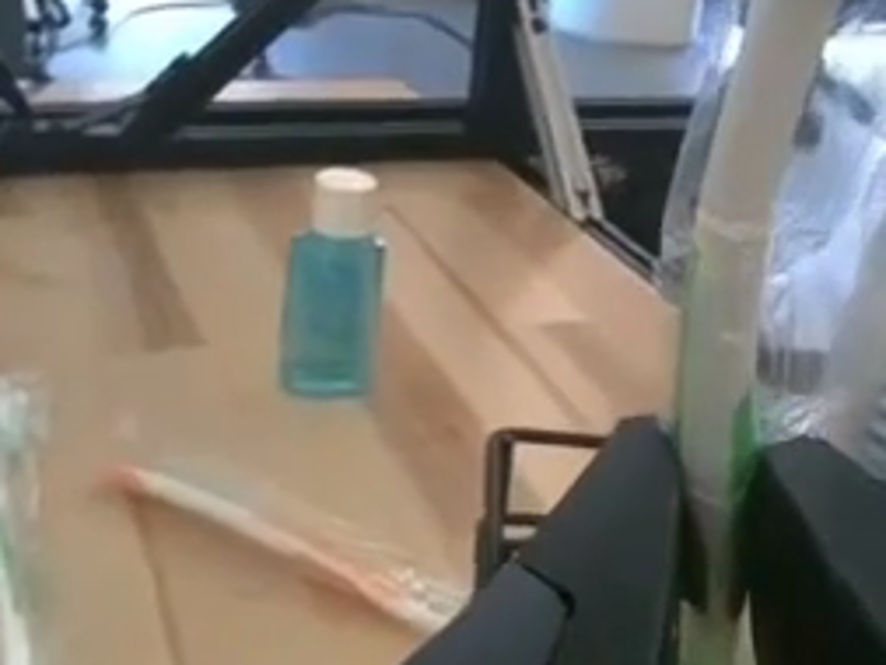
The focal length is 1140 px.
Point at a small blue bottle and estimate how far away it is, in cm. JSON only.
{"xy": [337, 260], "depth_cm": 42.8}
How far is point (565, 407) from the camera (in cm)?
47.1
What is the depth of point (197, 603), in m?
0.34
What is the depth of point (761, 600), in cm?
8.9
